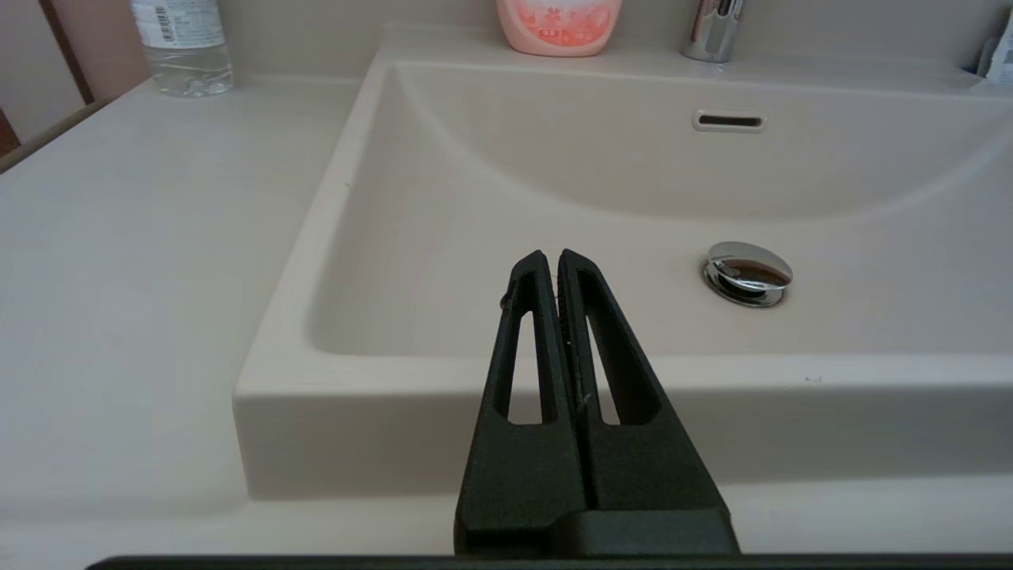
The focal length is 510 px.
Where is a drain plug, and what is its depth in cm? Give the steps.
Location: (748, 272)
Edge pixels: (706, 257), (786, 291)
Apparent size = √((786 − 706)² + (291 − 257)²) = 87 px
True size ≈ 6.4 cm
Distance from the camera = focal length × true size / apparent size = 510 × 6.4 / 87 = 37.5 cm
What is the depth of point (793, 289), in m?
0.407
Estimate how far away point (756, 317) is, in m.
0.380
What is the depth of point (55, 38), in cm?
46.7
